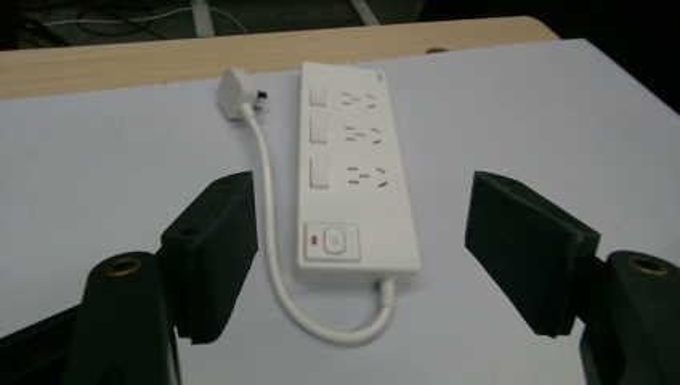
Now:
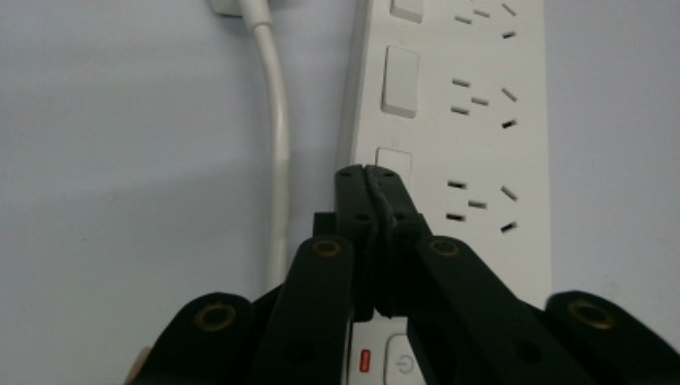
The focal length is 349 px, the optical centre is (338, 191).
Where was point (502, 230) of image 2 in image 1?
[379, 186]
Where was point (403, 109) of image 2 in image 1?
[321, 141]
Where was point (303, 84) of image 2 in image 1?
[274, 144]
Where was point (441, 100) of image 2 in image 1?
[340, 136]
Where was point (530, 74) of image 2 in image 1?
[385, 121]
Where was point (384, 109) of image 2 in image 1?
[311, 142]
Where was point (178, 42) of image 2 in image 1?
[212, 133]
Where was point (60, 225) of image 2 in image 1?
[163, 213]
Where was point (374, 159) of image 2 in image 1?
[309, 162]
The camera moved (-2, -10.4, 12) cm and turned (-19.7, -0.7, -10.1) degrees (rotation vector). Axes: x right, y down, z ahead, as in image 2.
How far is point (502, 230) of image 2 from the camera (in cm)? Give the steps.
Match in image 1: (379, 186)
Lens distortion: small
Corrected for the turn = (379, 186) rotated by (19.7, 0.7, 10.1) degrees = (397, 69)
Parallax in y = 69 − 230 = -161 px
Pixels from centre = 69 − 191 = -122 px
Depth = (focal length × move down − pixels from centre × move ahead) ÷ parallax = (349 × (-10.4) − (-122) × 12) ÷ (-161) = (-3629.6 − (-1464)) ÷ (-161) = -2165.6 ÷ (-161) = 13.5 cm
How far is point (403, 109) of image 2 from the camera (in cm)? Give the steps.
Match in image 1: (321, 141)
Lens distortion: small
Corrected for the turn = (321, 141) rotated by (19.7, 0.7, 10.1) degrees = (345, 5)
Parallax in y = 5 − 109 = -104 px
Pixels from centre = 5 − 191 = -186 px
Depth = (focal length × move down − pixels from centre × move ahead) ÷ parallax = (349 × (-10.4) − (-186) × 12) ÷ (-104) = (-3629.6 − (-2232)) ÷ (-104) = -1397.6 ÷ (-104) = 13.4 cm
